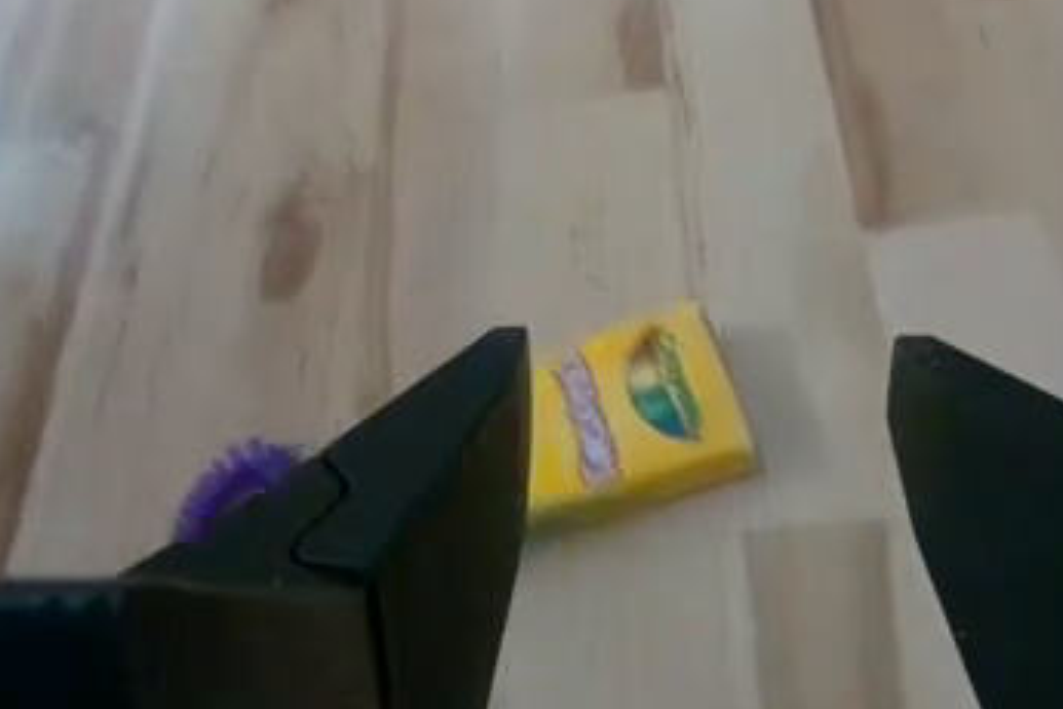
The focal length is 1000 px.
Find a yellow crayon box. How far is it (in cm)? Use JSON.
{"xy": [642, 423], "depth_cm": 22.3}
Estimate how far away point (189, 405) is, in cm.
26.2
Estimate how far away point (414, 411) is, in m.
0.09
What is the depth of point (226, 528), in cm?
6.6
